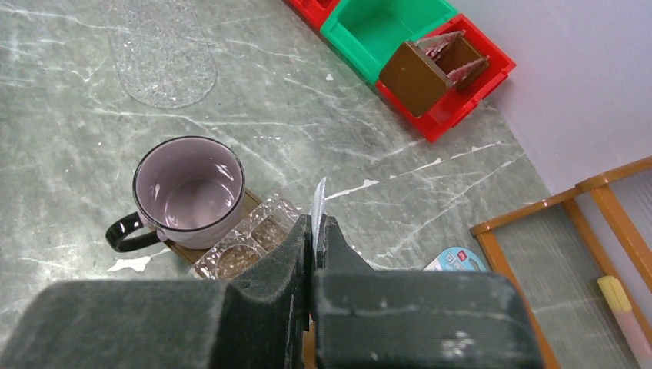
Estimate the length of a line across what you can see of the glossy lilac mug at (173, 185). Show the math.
Real size ≈ 9.2 cm
Endpoints: (172, 139), (176, 243)
Size in pixels = √((176 - 172)² + (243 - 139)²) = 104 px
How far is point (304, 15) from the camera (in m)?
0.512
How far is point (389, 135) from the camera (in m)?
0.491
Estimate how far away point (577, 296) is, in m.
0.459
